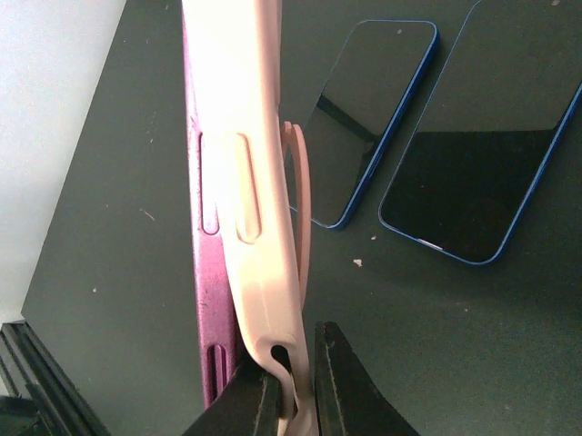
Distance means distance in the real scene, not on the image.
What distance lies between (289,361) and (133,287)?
363 millimetres

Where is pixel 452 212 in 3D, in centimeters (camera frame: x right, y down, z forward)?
(8.8, -0.4, 18.9)

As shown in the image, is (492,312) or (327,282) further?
(327,282)

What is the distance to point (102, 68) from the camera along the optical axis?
26.89 inches

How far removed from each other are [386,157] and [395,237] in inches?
2.06

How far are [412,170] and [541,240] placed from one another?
74mm

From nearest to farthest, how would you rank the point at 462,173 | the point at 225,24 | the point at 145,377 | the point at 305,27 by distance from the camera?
the point at 225,24 → the point at 462,173 → the point at 305,27 → the point at 145,377

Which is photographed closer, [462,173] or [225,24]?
[225,24]

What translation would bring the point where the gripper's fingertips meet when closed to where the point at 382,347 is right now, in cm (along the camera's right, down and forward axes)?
(5.1, 4.0, 10.5)

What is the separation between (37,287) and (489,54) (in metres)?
0.679

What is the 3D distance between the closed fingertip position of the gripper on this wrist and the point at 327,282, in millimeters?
141

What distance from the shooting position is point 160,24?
521 millimetres

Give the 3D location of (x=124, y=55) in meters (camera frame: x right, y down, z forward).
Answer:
(-0.271, -0.272, 0.586)

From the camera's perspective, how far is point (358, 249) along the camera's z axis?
226mm

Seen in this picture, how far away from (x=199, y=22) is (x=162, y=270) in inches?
13.28

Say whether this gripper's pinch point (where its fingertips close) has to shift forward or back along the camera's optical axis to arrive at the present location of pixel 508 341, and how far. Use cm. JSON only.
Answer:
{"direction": "forward", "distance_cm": 6.9}

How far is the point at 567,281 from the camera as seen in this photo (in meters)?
0.156

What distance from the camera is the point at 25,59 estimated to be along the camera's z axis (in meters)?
0.602

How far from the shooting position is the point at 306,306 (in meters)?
0.240

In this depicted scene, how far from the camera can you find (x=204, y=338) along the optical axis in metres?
0.069

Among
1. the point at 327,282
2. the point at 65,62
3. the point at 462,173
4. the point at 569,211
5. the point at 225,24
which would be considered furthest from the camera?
the point at 65,62

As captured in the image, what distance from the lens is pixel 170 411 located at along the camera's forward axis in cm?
30.0

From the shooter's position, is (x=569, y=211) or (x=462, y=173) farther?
(x=462, y=173)

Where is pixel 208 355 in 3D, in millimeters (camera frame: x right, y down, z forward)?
(-16, 27, 71)

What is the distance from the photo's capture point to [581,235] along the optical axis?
0.157m

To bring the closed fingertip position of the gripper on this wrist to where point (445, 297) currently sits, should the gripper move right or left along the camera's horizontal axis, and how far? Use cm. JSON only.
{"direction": "right", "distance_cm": 8.0}

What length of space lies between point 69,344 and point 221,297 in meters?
0.493
